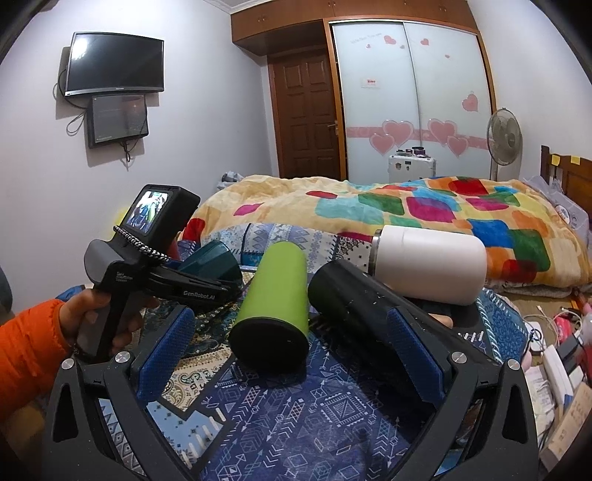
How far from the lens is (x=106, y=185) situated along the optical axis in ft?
3.034

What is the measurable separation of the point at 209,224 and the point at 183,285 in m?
0.582

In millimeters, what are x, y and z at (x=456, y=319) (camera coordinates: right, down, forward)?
(185, 82, 194)

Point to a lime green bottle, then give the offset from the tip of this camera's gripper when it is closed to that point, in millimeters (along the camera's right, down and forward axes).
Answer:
(274,300), offset (-13, 7, 49)

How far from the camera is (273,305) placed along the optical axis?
0.565 ft

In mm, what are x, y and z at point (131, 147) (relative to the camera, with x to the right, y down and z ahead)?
(-934, -581, 1023)

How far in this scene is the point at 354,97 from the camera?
5.421 feet

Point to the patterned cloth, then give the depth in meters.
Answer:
(296, 418), 0.133 meters

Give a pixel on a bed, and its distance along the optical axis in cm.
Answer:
(407, 207), 61.8 cm

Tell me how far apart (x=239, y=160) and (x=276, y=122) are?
0.856 m

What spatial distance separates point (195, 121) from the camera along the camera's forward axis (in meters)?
1.498

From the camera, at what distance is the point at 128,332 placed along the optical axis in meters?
0.172

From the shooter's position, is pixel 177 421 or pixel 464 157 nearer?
pixel 177 421

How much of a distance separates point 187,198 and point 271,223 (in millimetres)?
373

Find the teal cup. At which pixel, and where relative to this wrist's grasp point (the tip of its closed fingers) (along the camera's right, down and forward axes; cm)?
[211,263], offset (-10.0, -1.4, 14.9)

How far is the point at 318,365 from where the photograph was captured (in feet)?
0.590

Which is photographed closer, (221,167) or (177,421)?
(177,421)

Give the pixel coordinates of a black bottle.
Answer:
(355, 303)

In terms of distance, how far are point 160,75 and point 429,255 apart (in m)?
1.681

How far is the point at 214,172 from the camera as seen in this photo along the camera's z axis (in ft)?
5.957

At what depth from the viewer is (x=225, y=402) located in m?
0.148

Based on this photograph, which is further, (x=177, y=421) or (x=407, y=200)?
(x=407, y=200)
